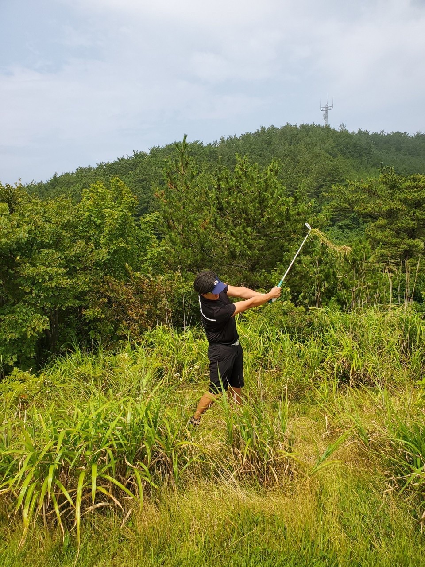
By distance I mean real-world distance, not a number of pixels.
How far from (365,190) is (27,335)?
16402 millimetres

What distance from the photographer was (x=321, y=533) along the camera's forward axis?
77.8 inches

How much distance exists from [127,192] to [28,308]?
5.06 m

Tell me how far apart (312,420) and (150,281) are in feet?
13.5

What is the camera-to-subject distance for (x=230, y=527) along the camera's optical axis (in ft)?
6.76

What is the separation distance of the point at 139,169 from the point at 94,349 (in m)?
52.1

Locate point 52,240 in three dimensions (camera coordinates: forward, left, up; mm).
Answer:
(6684, 2833, 764)

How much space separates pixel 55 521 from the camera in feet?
7.13

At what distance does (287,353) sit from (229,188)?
777 cm

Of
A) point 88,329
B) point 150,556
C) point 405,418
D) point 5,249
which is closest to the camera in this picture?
point 150,556

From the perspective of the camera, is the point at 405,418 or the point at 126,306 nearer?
the point at 405,418

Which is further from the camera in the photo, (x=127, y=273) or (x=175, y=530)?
(x=127, y=273)

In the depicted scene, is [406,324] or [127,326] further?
[127,326]

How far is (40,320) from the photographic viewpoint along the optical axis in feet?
19.7

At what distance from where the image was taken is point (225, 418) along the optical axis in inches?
104

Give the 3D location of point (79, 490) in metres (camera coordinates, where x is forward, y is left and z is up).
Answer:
(2.03, 0.72, -1.11)

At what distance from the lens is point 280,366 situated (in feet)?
14.0

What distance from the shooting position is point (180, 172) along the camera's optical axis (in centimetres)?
1265

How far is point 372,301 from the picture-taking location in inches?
277

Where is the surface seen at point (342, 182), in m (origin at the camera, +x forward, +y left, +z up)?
(49.31, -16.97, 13.15)

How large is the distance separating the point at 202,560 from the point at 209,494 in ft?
1.32

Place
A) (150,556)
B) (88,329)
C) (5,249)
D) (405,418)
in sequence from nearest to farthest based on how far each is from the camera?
(150,556)
(405,418)
(5,249)
(88,329)

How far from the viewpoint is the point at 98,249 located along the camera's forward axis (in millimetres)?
7668
